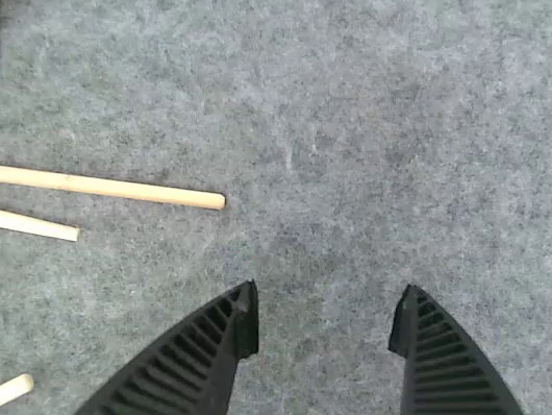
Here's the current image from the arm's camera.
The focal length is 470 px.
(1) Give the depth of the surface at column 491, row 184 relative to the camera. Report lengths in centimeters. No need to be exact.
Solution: Roughly 18cm.
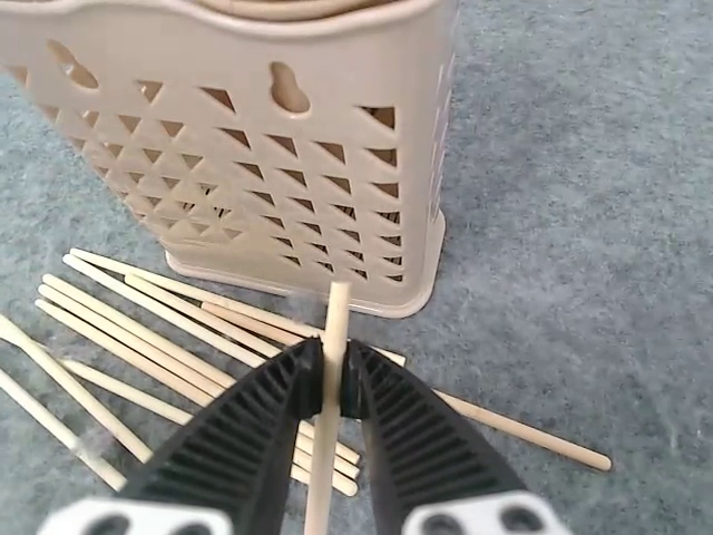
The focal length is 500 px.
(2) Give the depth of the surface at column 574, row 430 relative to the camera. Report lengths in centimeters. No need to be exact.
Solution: Roughly 21cm.
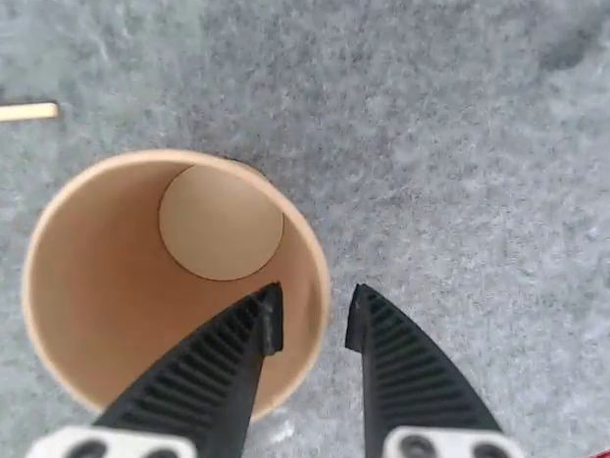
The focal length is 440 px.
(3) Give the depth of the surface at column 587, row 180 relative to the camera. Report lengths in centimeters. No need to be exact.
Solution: Roughly 19cm.
